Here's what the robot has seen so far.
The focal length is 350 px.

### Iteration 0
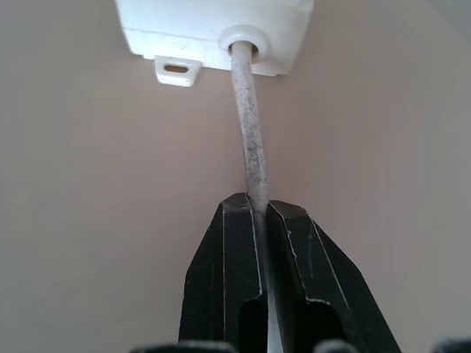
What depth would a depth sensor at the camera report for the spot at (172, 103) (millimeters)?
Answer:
Around 130mm
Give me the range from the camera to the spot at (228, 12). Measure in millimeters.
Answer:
Around 106mm
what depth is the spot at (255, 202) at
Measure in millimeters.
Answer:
Around 90mm
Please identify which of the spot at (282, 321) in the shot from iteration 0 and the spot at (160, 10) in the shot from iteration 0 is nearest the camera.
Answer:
The spot at (282, 321) in the shot from iteration 0

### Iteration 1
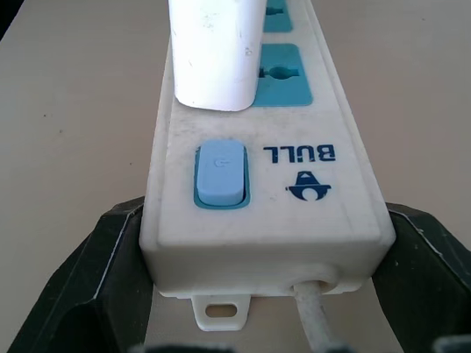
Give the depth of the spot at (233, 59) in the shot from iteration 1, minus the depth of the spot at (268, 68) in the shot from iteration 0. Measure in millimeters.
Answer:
-48mm
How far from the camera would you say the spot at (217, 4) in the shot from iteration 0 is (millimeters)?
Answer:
Around 104mm
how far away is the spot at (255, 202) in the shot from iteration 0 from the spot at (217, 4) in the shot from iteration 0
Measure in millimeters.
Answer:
Around 61mm
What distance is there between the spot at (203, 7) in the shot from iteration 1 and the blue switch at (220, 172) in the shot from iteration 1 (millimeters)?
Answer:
Around 36mm
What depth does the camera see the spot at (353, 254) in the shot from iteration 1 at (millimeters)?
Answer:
Around 79mm
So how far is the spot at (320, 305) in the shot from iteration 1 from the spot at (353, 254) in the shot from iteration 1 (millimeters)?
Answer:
Around 14mm
